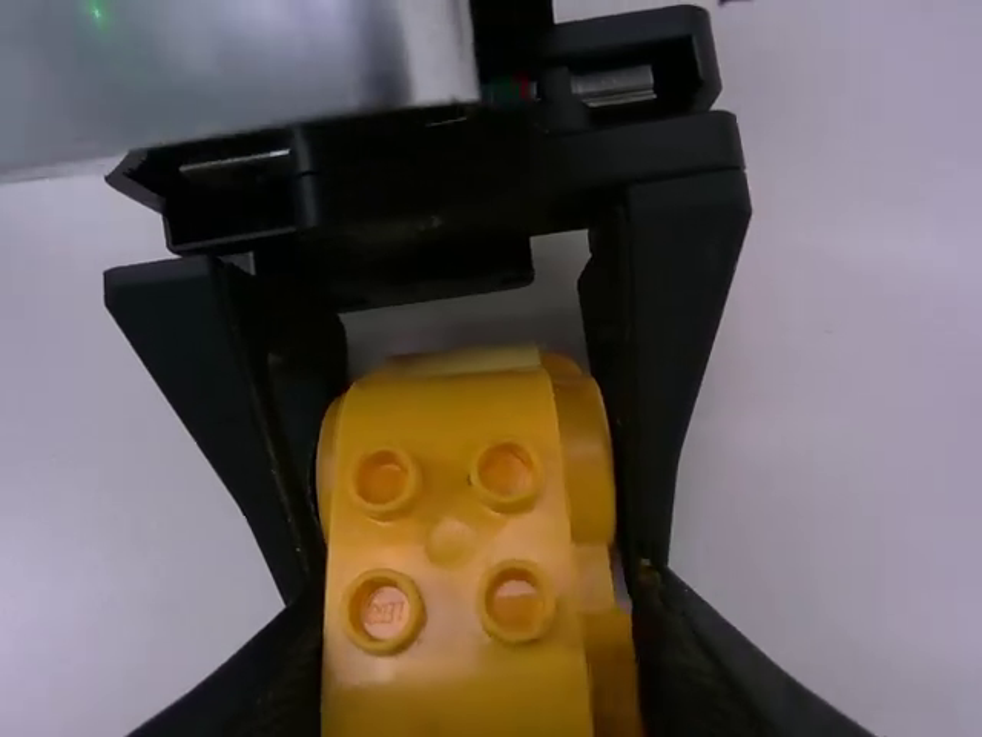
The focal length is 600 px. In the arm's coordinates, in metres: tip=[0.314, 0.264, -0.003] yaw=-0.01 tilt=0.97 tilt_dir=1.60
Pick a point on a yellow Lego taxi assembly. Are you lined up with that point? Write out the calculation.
Yellow Lego taxi assembly: at (448, 582)
Where the gripper would land if lowered vertically: (497, 596)
Gap right in the image ≈ -0.005 m
Gap up in the image ≈ -0.001 m
Image right, in the arm's axes = (cos(yaw), sin(yaw)) = (cos(-0.01), sin(-0.01)) = (1.000, -0.010)
Image up, in the arm's axes = (-sin(yaw), cos(yaw)) = (0.010, 1.000)
Move = gap right · image right + gap up · image up = -0.005 · (1.000, -0.010) + (-0.001) · (0.010, 1.000) = (-0.005, -0.001) m
Goal = tip + move = (0.314, 0.264) + (-0.005, -0.001) = (0.309, 0.263) m
Length of the move = √((-0.005)² + (-0.001)²) = 0.005 m
Lined up (within 0.02 m)? 0.005 < 0.02, so yes
